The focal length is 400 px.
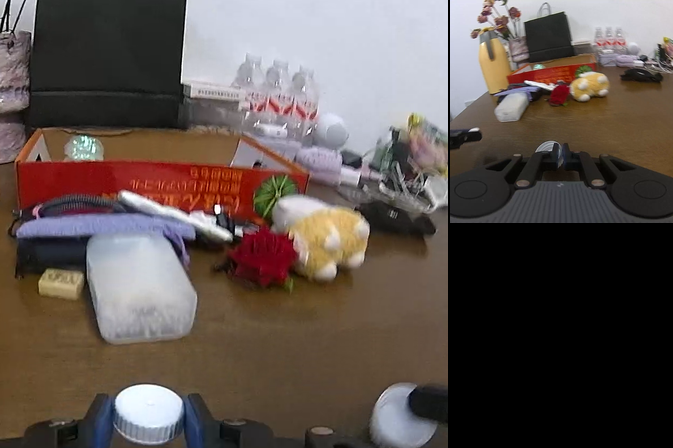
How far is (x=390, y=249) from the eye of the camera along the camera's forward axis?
0.491 meters

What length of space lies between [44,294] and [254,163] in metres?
0.399

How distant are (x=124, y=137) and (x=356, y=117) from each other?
576mm

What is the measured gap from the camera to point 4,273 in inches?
11.54

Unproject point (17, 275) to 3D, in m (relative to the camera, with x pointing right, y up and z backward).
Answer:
(-0.166, -0.038, -0.290)

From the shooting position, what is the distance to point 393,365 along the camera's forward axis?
26.9 centimetres

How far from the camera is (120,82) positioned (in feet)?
2.056

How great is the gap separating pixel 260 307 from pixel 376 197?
518mm

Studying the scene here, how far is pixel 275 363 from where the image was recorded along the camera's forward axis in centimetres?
24.9

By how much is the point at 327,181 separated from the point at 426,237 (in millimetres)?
227

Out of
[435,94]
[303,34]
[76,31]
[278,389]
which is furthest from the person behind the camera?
[435,94]

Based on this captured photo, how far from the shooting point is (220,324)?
0.914ft

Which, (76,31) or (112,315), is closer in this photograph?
(112,315)

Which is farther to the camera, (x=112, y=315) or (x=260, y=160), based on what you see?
(x=260, y=160)

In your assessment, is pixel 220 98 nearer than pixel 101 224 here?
No

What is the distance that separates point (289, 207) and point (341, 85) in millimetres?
574

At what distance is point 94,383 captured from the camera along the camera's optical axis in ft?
0.669

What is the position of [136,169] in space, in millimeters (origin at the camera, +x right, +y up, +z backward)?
(-88, 58, -407)

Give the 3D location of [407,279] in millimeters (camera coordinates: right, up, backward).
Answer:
(210, -52, -417)

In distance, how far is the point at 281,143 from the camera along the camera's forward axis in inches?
29.00

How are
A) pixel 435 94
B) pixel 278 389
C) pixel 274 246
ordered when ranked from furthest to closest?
pixel 435 94, pixel 274 246, pixel 278 389

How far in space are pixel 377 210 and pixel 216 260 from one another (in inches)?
11.09

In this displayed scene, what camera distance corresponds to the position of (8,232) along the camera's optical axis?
0.361m
